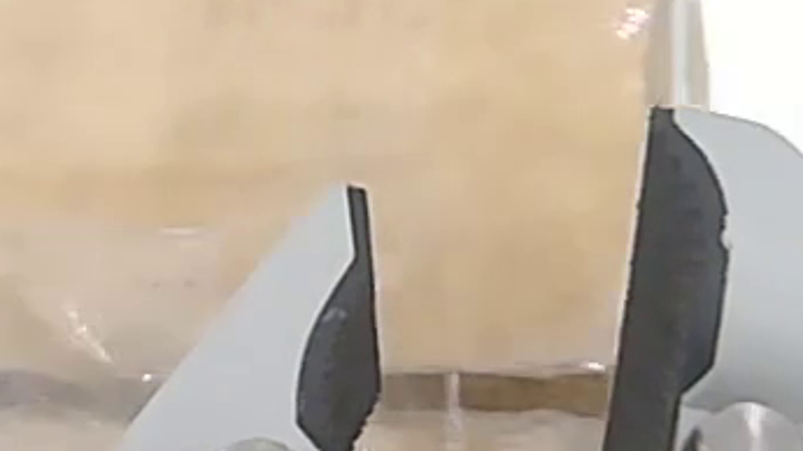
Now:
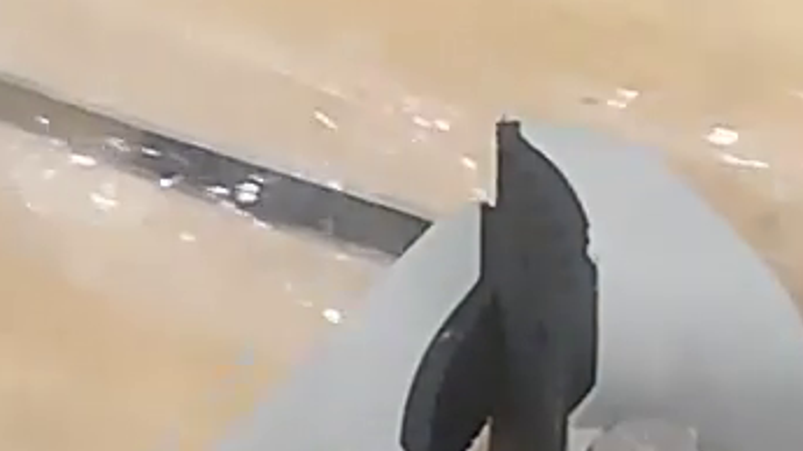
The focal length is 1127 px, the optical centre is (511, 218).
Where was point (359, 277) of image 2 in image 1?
out of view
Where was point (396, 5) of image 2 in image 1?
out of view
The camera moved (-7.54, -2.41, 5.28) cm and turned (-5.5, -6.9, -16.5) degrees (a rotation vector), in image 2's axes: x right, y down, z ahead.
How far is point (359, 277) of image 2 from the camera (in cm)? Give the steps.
Match in image 1: out of view, so can't triangulate
Depth by eye ≈ 14.7 cm
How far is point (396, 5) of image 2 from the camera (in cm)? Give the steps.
Match in image 1: out of view, so can't triangulate
Depth by eye ≈ 16.2 cm
